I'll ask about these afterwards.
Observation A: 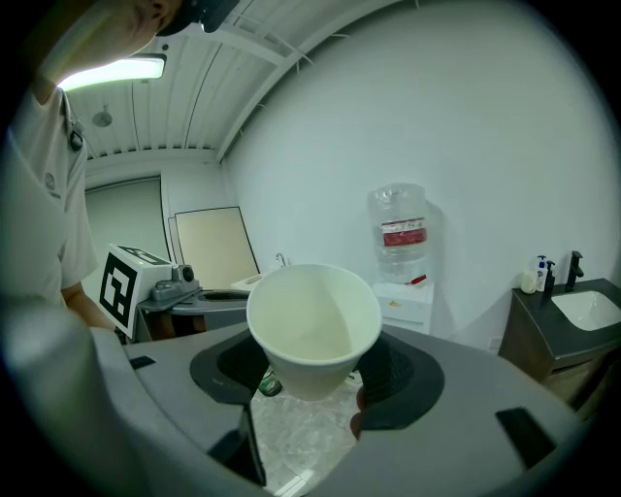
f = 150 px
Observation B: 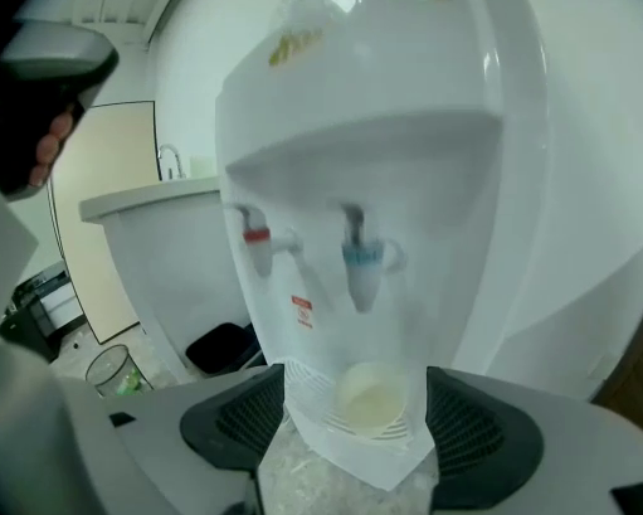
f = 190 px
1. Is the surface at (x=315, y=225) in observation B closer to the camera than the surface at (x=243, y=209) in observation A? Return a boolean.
True
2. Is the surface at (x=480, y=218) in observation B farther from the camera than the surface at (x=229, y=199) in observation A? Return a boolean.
False
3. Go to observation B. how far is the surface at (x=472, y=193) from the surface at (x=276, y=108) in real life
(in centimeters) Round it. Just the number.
17
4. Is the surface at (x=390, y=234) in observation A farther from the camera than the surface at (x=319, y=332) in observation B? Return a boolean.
True
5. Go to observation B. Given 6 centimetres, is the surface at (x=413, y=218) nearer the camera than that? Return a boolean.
False
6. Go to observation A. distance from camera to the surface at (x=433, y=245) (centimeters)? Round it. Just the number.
63
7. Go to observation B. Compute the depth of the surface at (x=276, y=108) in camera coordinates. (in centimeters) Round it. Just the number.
14
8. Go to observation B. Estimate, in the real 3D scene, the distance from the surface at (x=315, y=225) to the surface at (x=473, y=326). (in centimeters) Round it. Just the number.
16
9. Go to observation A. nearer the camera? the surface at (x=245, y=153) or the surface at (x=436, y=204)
surface at (x=436, y=204)
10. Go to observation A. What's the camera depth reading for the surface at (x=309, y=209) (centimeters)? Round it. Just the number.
115
